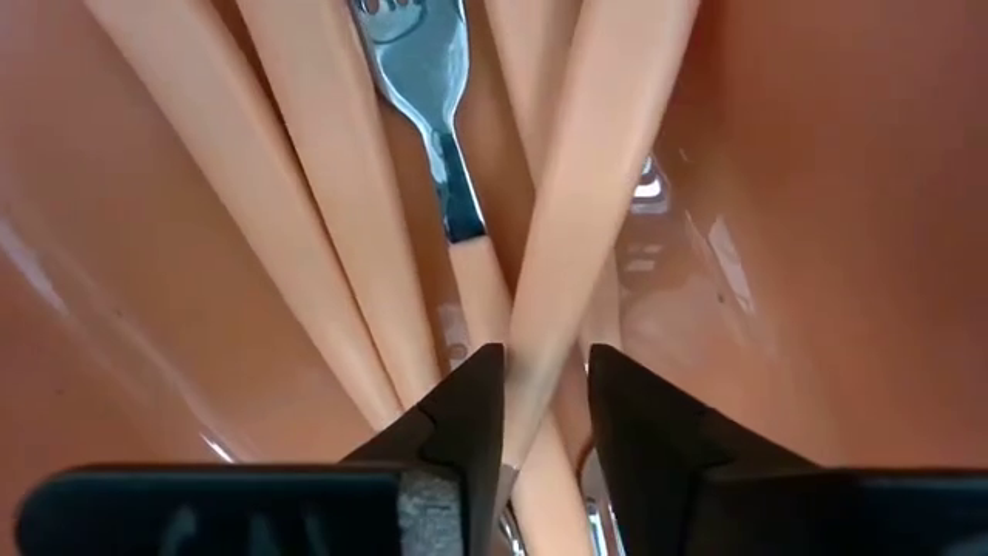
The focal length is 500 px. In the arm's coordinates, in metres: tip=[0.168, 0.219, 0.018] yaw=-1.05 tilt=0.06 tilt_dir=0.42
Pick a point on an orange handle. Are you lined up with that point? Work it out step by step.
Orange handle: at (539, 363)
Where the gripper would land: (548, 361)
Gap right in the picture ≈ -0.001 m
Gap up in the picture ≈ 0.000 m
Picture right, in the arm's axes = (cos(yaw), sin(yaw)) = (cos(-1.05), sin(-1.05)) = (0.498, -0.867)
Picture up, in the arm's axes = (-sin(yaw), cos(yaw)) = (0.867, 0.498)
Move = gap right × picture right + gap up × picture up = -0.001 × (0.498, -0.867) + 0.000 × (0.867, 0.498) = (0.000, 0.001) m
New position = tip + move = (0.168, 0.219) + (0.000, 0.001) = (0.168, 0.220) m
Distance to move = √(0.000² + 0.001²) = 0.001 m
Lined up (within 0.02 m)? 0.001 < 0.02, so yes
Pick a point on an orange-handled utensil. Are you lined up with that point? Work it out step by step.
Orange-handled utensil: at (595, 201)
Where the gripper would land: (548, 361)
Gap right in the picture ≈ 0.009 m
Gap up in the picture ≈ 0.035 m
Picture right, in the arm's axes = (cos(yaw), sin(yaw)) = (cos(-1.05), sin(-1.05)) = (0.498, -0.867)
Picture up, in the arm's axes = (-sin(yaw), cos(yaw)) = (0.867, 0.498)
Move = gap right × picture right + gap up × picture up = 0.009 × (0.498, -0.867) + 0.035 × (0.867, 0.498) = (0.035, 0.010) m
New position = tip + move = (0.168, 0.219) + (0.035, 0.010) = (0.203, 0.229) m
Distance to move = √(0.035² + 0.010²) = 0.036 m
Lined up (within 0.02 m)? 0.036 ≥ 0.02, so no
